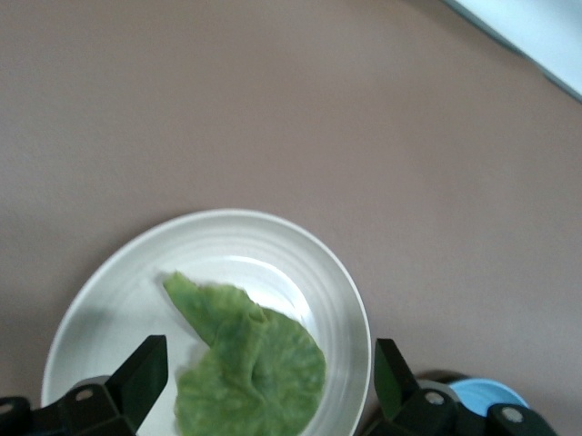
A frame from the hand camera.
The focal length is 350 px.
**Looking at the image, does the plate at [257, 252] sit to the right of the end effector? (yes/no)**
No

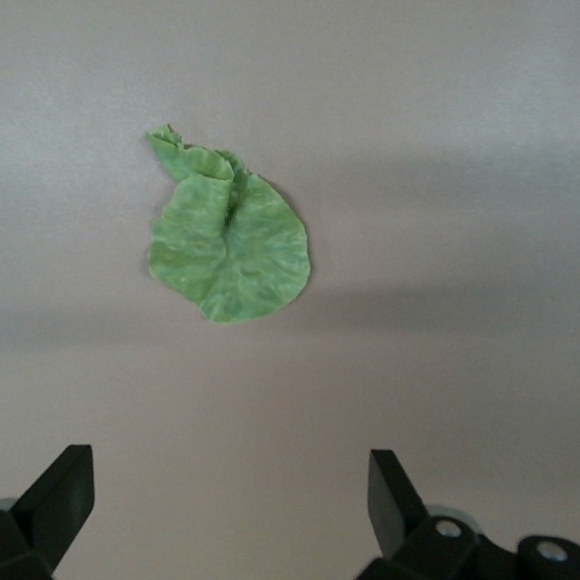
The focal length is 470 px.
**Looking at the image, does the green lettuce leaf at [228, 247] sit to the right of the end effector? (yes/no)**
No

